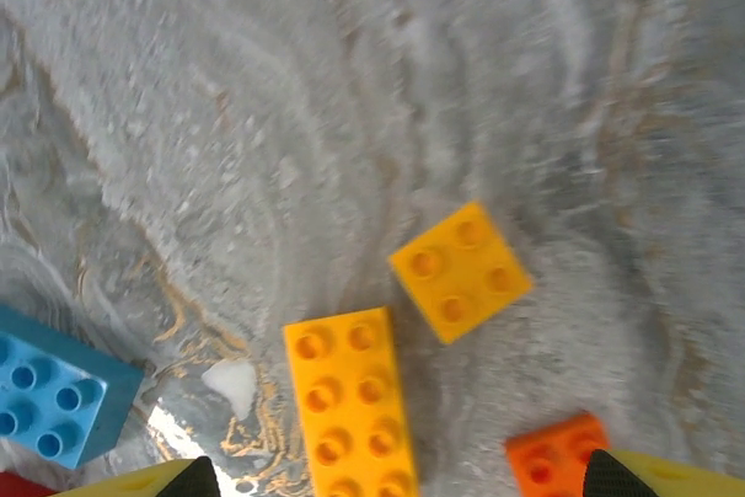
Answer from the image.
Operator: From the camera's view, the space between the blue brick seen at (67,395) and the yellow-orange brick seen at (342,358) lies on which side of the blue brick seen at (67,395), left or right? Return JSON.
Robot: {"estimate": "right"}
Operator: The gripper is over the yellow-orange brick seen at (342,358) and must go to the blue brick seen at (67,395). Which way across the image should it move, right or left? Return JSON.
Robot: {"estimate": "left"}
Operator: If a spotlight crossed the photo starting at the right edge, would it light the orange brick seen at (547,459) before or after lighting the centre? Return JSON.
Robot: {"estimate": "before"}
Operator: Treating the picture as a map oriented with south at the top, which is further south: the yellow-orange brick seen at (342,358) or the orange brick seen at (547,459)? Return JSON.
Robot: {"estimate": "the yellow-orange brick"}
